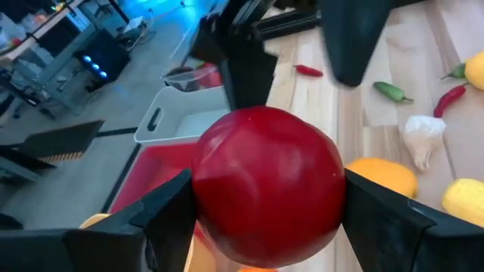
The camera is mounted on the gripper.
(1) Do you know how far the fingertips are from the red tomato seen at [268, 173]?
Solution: That's about 0.032 metres.
